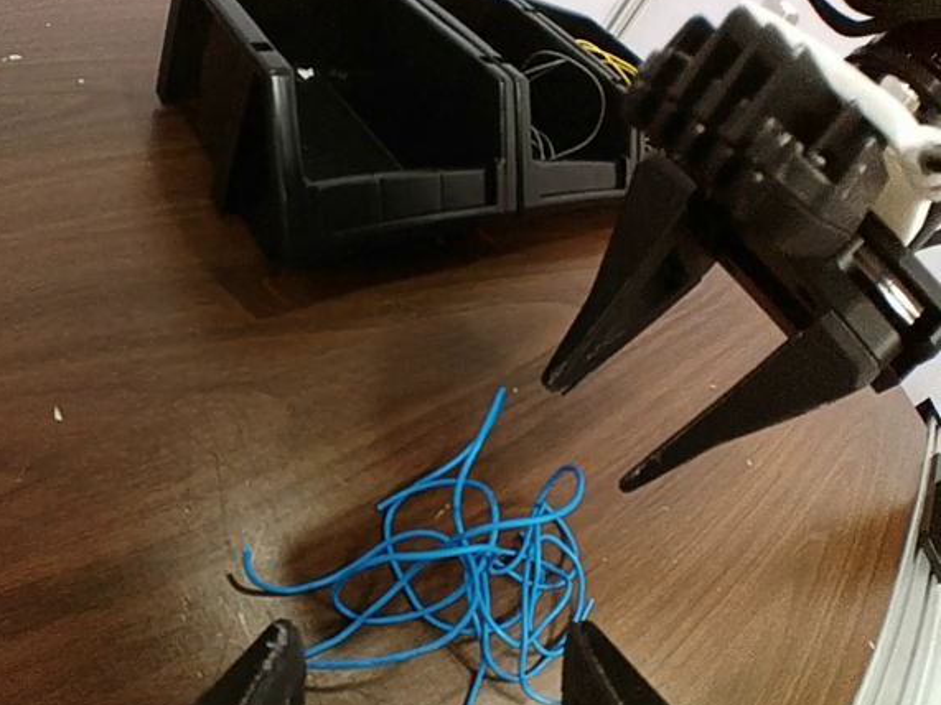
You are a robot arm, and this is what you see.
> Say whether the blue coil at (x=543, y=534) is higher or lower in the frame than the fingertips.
Higher.
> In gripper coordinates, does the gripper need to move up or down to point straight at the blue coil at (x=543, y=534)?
Down.
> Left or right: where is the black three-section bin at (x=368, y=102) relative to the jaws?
Left.
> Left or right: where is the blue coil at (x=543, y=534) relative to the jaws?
Right.
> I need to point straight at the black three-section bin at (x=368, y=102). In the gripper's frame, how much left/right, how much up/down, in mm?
38 millimeters to the left, 102 millimeters up.
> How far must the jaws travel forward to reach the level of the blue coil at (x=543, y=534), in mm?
Around 76 millimeters.
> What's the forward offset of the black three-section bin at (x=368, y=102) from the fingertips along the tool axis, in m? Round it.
Around 0.26 meters.
